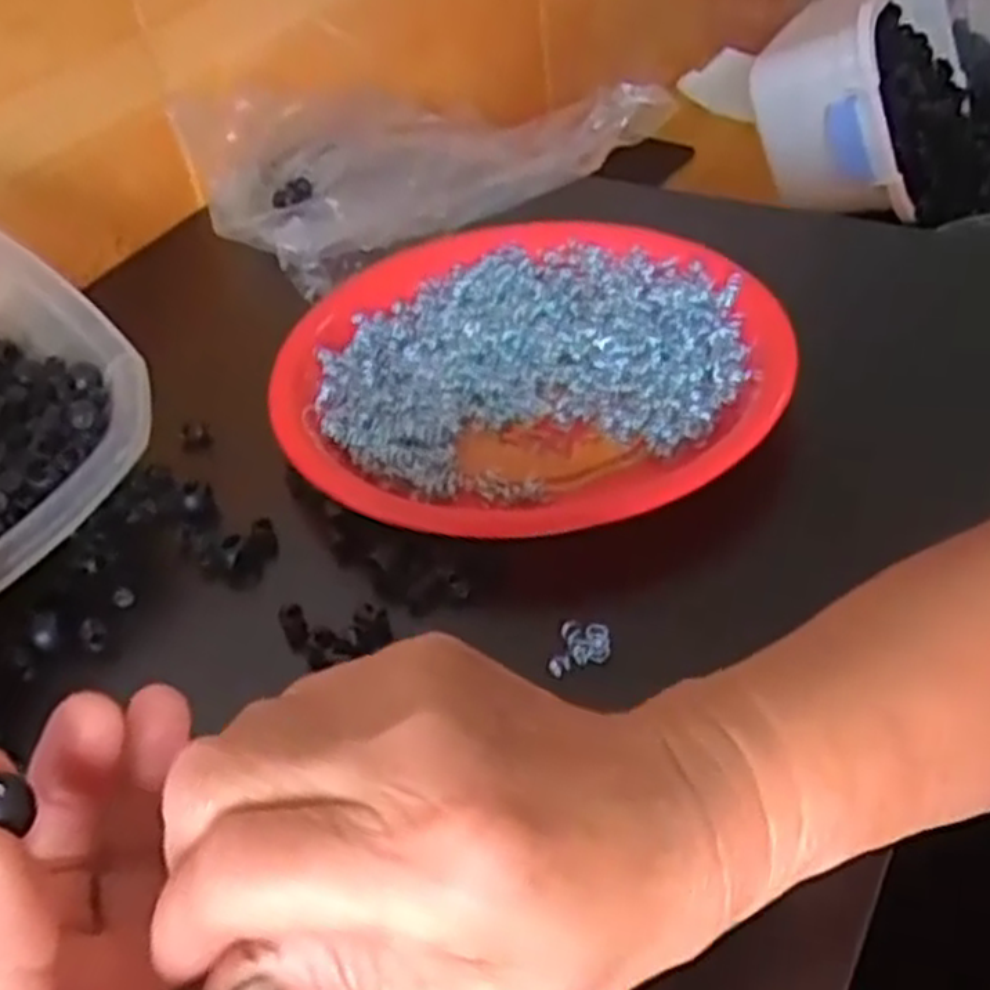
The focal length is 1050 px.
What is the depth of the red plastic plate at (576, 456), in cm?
48.4
